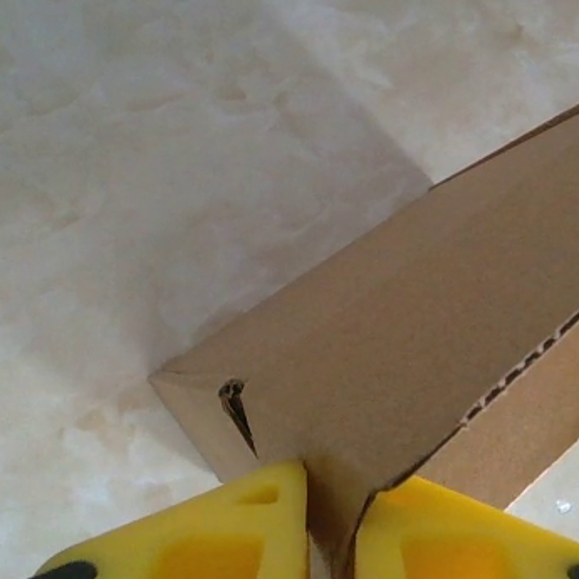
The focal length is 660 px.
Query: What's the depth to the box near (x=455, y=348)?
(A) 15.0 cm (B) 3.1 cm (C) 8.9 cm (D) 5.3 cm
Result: C
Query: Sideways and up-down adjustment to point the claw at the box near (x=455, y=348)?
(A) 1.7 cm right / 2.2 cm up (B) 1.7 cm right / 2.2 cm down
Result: A
